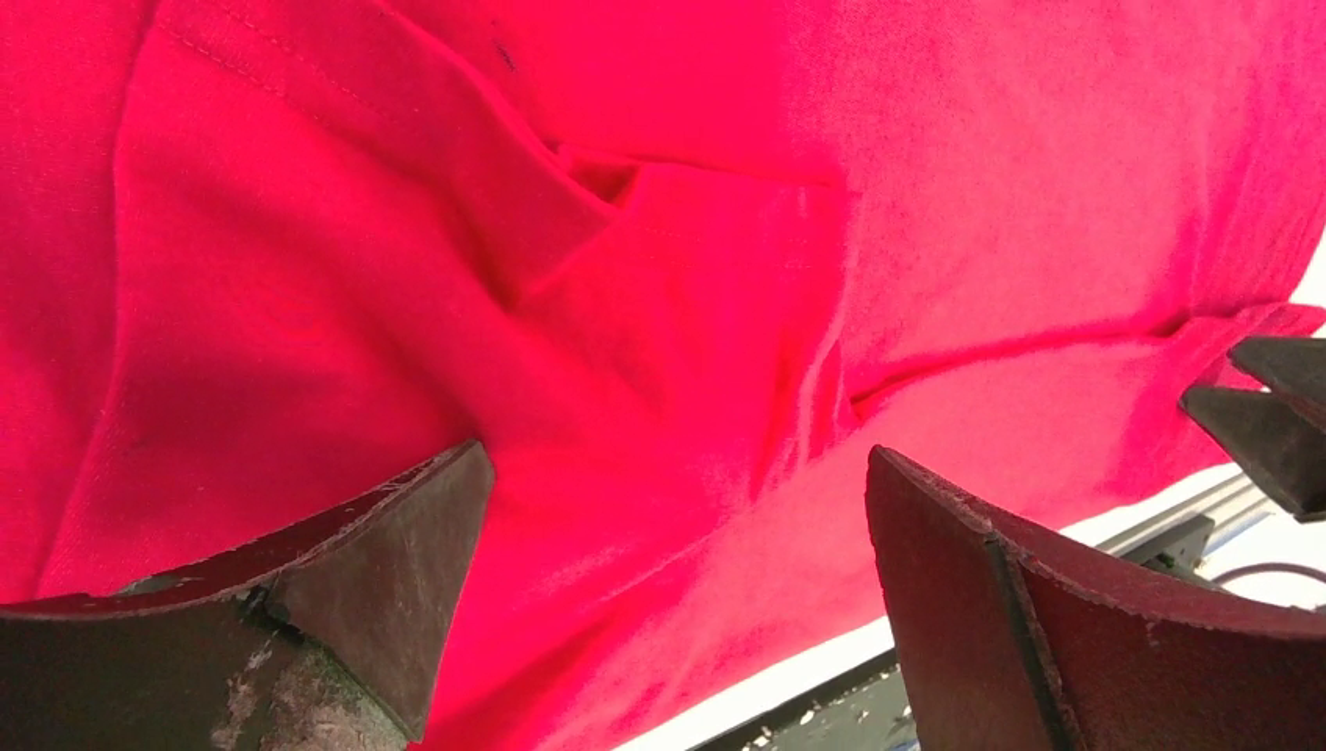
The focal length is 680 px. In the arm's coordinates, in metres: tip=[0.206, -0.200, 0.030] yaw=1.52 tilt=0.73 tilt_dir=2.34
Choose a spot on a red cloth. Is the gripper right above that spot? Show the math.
Red cloth: pixel (702, 243)
Spot straight below the gripper: (628, 428)
Offset right in the picture: about 0.021 m
Offset up in the picture: about 0.043 m
Picture right, in the arm's axes = (cos(yaw), sin(yaw)) = (cos(1.52), sin(1.52)) = (0.051, 0.999)
Picture up, in the arm's axes = (-sin(yaw), cos(yaw)) = (-0.999, 0.051)
Move = offset right * picture right + offset up * picture up = 0.021 * (0.051, 0.999) + 0.043 * (-0.999, 0.051) = (-0.042, 0.023) m
Goal = tip + move = (0.206, -0.200) + (-0.042, 0.023) = (0.164, -0.177) m
Distance to move = sqrt((-0.042)^2 + 0.023^2) = 0.048 m
Lined up (within 0.02 m)? 0.048 >= 0.02, so no
